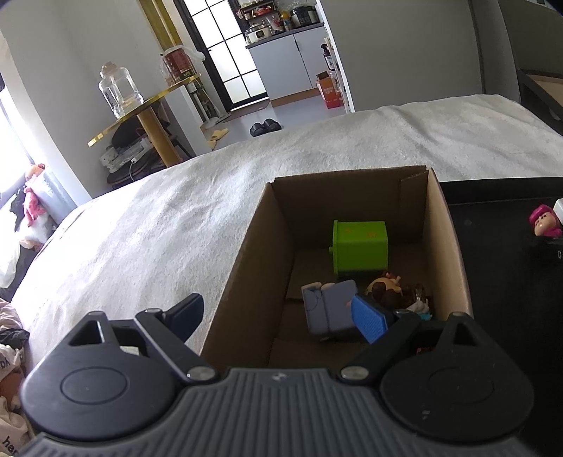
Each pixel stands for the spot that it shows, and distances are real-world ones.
range the point at (461, 191) to the point at (65, 156) ... 66.1 inches
range the point at (214, 78) to the point at (378, 348) ... 127.8 inches
range the point at (230, 160) to the point at (440, 114) ... 19.3 inches
depth reading for the point at (461, 191) ... 9.3 inches
deeper object, the point at (475, 239) vs the point at (214, 78) ... the point at (214, 78)
the point at (378, 348) observed depth ... 2.8 inches
larger camera distance the point at (65, 156) or the point at (440, 114) ... the point at (65, 156)
